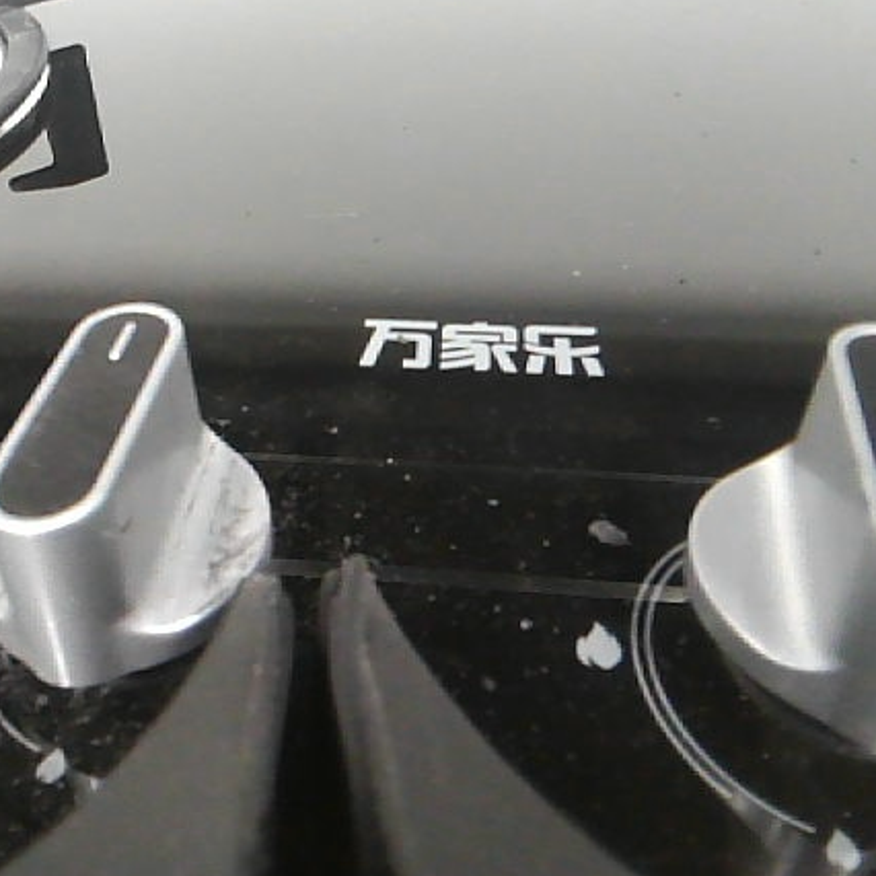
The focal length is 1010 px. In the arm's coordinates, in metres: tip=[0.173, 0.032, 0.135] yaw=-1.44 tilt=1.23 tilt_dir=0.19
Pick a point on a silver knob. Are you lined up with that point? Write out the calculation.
Silver knob: at (827, 545)
Where the gripper would land if lowered vertically: (324, 780)
Gap right in the image ≈ 0.063 m
Gap up in the image ≈ 0.013 m
Image right, in the arm's axes = (cos(yaw), sin(yaw)) = (cos(-1.44), sin(-1.44)) = (0.130, -0.991)
Image up, in the arm's axes = (-sin(yaw), cos(yaw)) = (0.991, 0.130)
Move = gap right · image right + gap up · image up = 0.063 · (0.130, -0.991) + 0.013 · (0.991, 0.130) = (0.021, -0.061) m
Goal = tip + move = (0.173, 0.032) + (0.021, -0.061) = (0.194, -0.029) m
Distance to move = √(0.021² + (-0.061)²) = 0.065 m
Lined up (within 0.02 m)? 0.065 ≥ 0.02, so no
